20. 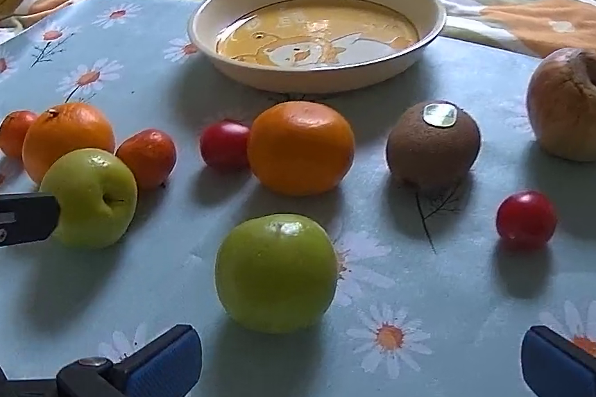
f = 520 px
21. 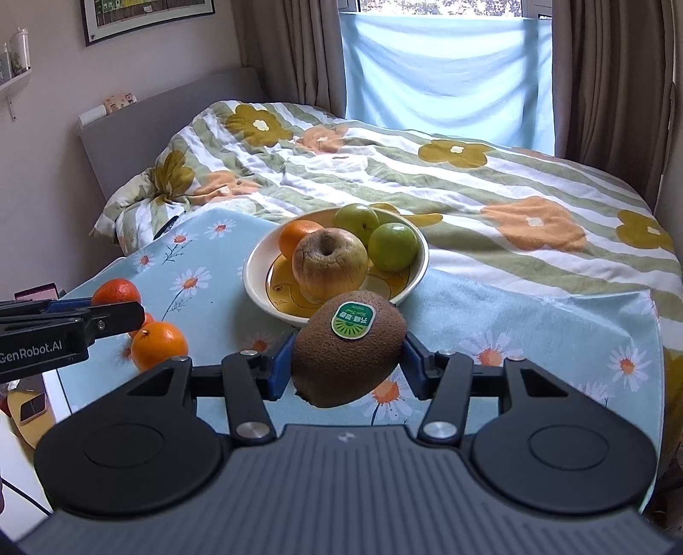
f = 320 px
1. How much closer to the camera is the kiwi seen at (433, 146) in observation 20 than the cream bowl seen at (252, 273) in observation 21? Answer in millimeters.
67 millimeters
